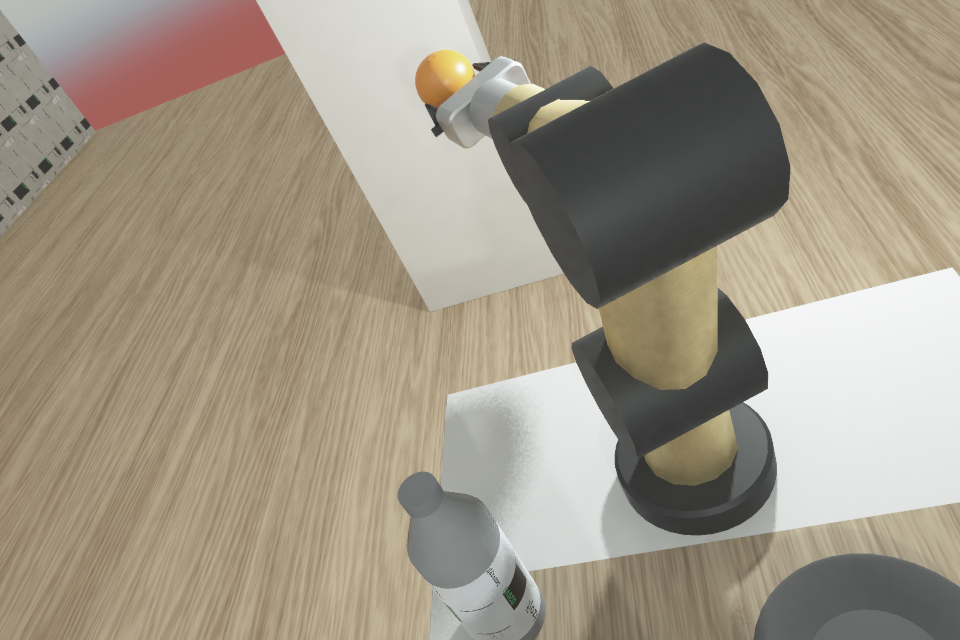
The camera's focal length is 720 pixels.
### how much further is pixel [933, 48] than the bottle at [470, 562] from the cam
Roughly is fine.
With the bottle at [470, 562] set to zero depth, pixel [933, 48] sits at 1.6 m.

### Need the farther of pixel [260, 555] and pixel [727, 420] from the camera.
Between pixel [260, 555] and pixel [727, 420], the greater distance from the camera belongs to pixel [260, 555].

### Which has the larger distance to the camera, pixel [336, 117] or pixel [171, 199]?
Between pixel [336, 117] and pixel [171, 199], the greater distance from the camera belongs to pixel [171, 199].

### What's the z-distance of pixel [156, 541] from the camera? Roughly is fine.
From where the picture was taken, pixel [156, 541] is about 1.8 m away.

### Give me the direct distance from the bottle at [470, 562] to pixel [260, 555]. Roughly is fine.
In the real scene, the bottle at [470, 562] and pixel [260, 555] are separated by 1.3 m, point to point.

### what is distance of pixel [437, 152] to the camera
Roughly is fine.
The estimated depth of pixel [437, 152] from the camera is 1.7 m.

